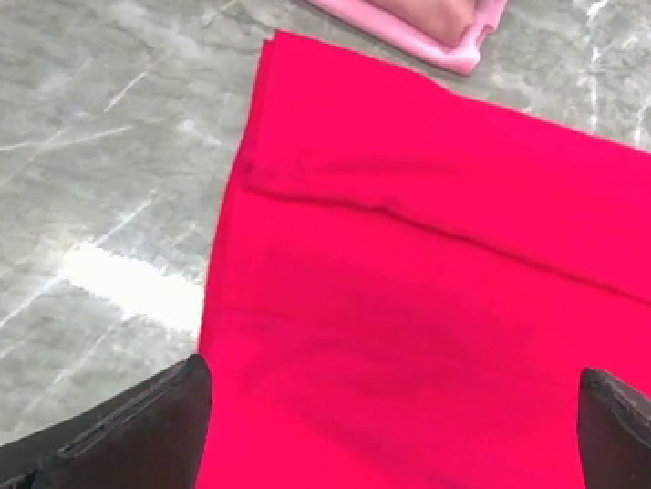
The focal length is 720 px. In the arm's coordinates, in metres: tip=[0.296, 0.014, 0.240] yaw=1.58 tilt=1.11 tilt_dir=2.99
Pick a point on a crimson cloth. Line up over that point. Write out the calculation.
Crimson cloth: pixel (433, 254)
Where the gripper would land: (273, 417)
Offset right in the image ≈ 0.083 m
Offset up in the image ≈ 0.091 m
Image right, in the arm's axes = (cos(yaw), sin(yaw)) = (cos(1.58), sin(1.58)) = (-0.009, 1.000)
Image up, in the arm's axes = (-sin(yaw), cos(yaw)) = (-1.000, -0.009)
Move = offset right * image right + offset up * image up = 0.083 * (-0.009, 1.000) + 0.091 * (-1.000, -0.009) = (-0.092, 0.082) m
Target = tip + move = (0.296, 0.014) + (-0.092, 0.082) = (0.204, 0.096) m
Distance to move = sqrt((-0.092)^2 + 0.082^2) = 0.123 m
Lined up before moving (within 0.02 m)? 0.123 >= 0.02, so no
